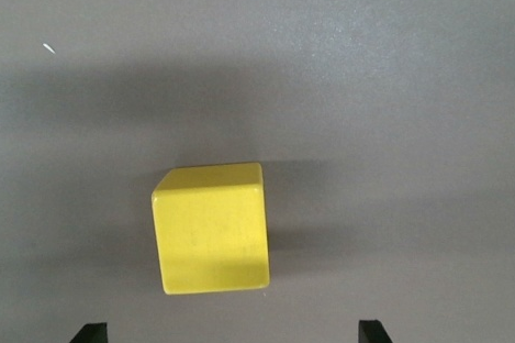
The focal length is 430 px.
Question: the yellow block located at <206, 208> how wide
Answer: 1.9 inches.

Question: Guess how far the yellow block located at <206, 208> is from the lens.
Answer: 7.4 inches.

